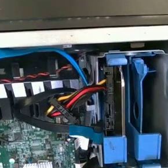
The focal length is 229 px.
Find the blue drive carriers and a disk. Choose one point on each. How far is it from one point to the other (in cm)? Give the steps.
Blue drive carriers: at (146, 142), depth: about 21.7 cm
Disk: at (110, 103), depth: about 20.2 cm
Difference across the image: about 5.0 cm
Depth difference = 21.7 - 20.2 = 1.5 cm
Straight-line distance = sqrt(difference across the image^2 + depth difference^2) = sqrt(5.0^2 + 1.5^2) = 5.2 cm
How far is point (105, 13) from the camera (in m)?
0.168
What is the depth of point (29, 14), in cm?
16.2
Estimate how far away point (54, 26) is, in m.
0.167
